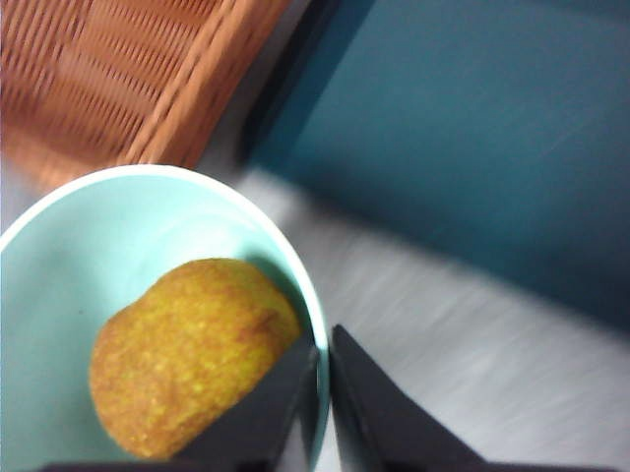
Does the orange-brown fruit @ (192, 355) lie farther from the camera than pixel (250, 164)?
No
